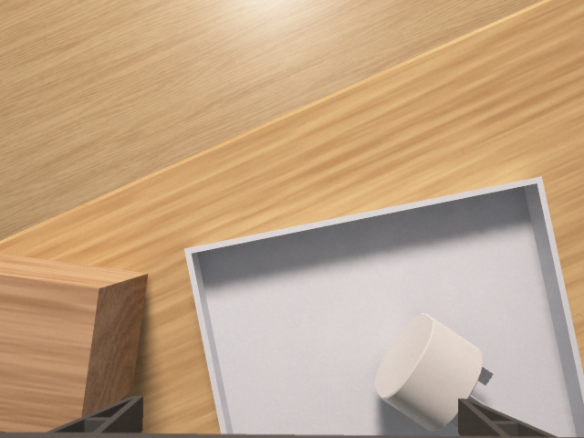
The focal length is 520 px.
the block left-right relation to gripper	Left.
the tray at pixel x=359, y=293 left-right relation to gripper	Right.
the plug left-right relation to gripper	Right.
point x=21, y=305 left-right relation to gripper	Left.
